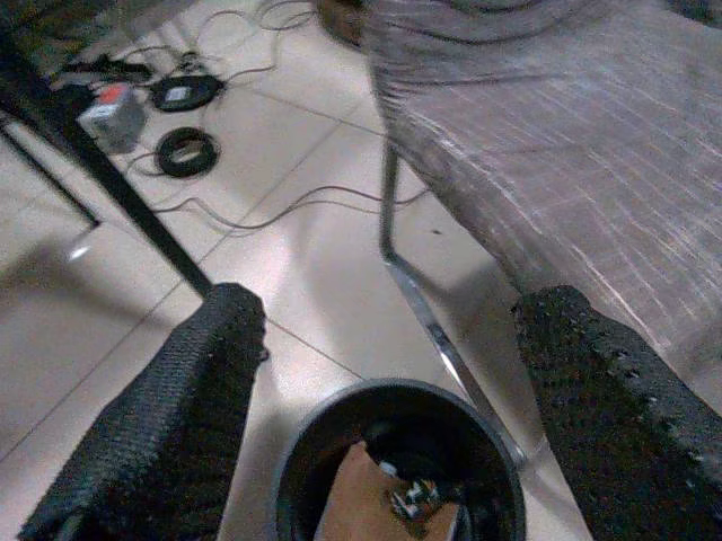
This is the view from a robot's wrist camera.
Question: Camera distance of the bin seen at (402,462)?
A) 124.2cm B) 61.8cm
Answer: B)

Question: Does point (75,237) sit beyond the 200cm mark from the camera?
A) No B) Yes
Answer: A)

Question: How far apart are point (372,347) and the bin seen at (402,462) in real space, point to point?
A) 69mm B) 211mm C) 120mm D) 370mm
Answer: B)

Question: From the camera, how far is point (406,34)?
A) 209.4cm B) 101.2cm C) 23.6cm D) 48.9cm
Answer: D)

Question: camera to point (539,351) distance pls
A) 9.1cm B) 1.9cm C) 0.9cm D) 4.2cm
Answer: A)

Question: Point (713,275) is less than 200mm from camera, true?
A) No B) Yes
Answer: A)

